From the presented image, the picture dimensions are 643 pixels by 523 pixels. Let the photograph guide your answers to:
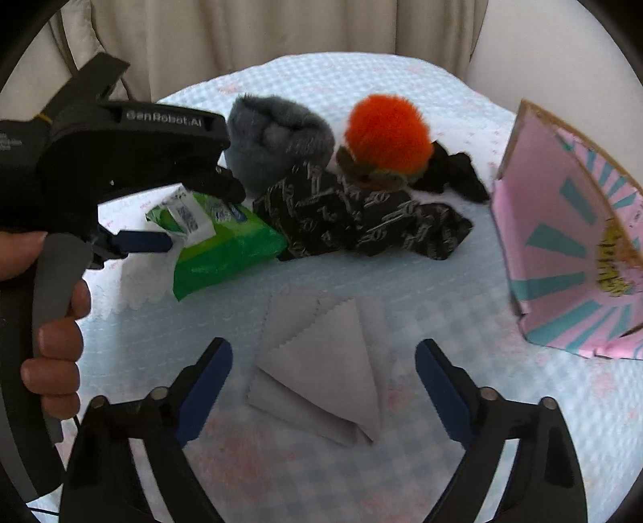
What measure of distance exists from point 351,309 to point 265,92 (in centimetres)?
38.9

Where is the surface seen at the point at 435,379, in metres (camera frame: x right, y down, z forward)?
(0.044, 0.041, 0.084)

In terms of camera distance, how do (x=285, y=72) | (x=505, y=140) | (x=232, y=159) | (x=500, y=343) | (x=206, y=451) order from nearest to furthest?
(x=206, y=451)
(x=500, y=343)
(x=232, y=159)
(x=505, y=140)
(x=285, y=72)

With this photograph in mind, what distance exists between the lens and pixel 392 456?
0.308ft

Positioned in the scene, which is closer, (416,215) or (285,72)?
(416,215)

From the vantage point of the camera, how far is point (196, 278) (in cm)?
13.0

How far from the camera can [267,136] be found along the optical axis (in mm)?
142

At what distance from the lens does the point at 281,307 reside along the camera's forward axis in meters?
0.140

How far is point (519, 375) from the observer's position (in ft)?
0.350

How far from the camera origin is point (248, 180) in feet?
0.539

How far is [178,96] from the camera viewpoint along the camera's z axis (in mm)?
338

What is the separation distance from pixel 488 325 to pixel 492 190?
0.465 feet

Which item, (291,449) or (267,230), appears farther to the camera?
(267,230)

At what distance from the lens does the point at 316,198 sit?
13.2 cm

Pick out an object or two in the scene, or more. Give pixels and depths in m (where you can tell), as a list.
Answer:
- black patterned cloth [361, 217]: 0.130 m
- folded grey cloth [321, 362]: 0.120 m
- pack [225, 241]: 0.132 m
- orange pompom toy [388, 133]: 0.144 m
- pink cardboard box [570, 250]

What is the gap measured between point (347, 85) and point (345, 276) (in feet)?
1.216

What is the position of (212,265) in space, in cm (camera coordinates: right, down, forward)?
(-6.4, -0.6, 13.1)

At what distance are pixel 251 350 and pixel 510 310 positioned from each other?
16.8 cm
